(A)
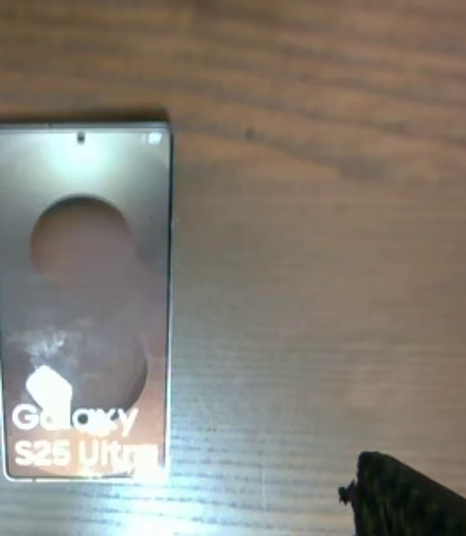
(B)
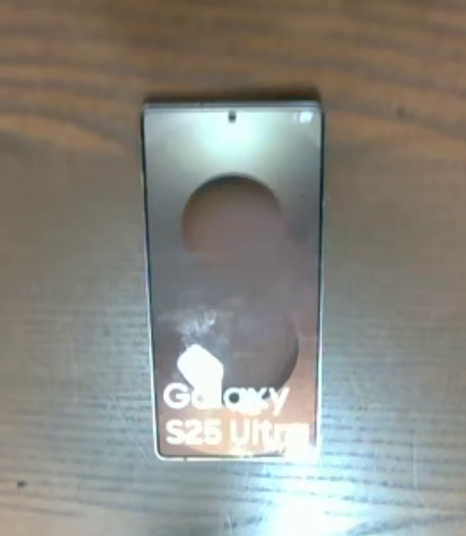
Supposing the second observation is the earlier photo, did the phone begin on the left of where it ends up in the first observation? no
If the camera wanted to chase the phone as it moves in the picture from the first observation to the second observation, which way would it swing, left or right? right
